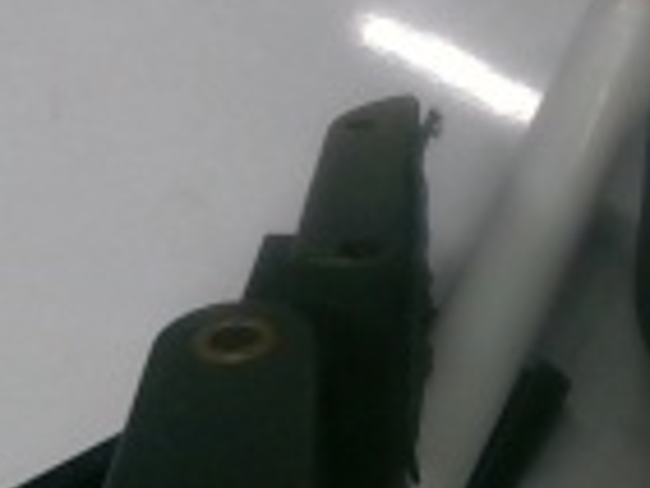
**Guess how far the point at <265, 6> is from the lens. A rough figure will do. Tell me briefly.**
136 millimeters.

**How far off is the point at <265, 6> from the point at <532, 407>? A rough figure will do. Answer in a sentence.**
My estimate is 65 millimeters.

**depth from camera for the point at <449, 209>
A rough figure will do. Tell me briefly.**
118 millimeters from the camera.

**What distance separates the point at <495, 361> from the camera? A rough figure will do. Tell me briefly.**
103 millimeters, roughly.

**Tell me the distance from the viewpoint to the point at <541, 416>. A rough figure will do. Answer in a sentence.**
I'd estimate 106 millimeters.

